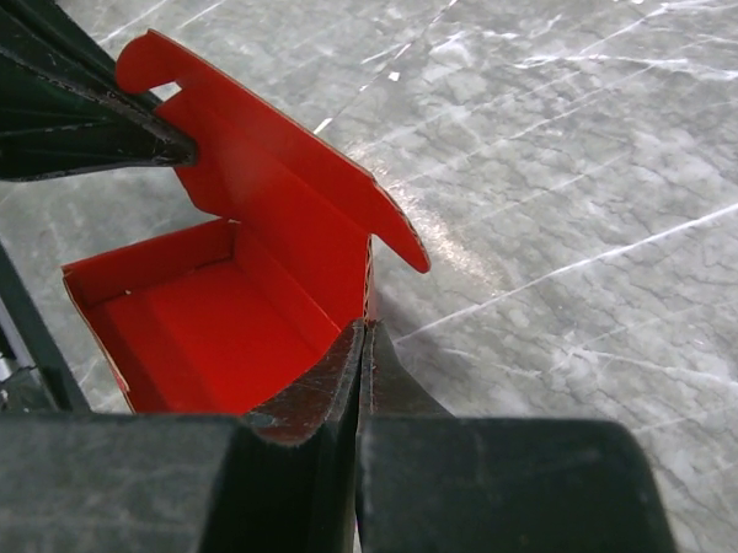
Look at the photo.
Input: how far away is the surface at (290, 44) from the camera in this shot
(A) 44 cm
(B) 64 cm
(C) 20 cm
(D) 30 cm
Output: (D) 30 cm
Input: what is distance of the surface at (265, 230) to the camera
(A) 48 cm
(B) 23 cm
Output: (B) 23 cm
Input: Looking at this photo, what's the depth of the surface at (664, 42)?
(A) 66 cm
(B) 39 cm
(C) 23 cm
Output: (C) 23 cm
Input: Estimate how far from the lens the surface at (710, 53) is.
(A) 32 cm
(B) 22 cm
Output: (B) 22 cm
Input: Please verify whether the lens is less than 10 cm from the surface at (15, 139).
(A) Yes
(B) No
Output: (B) No
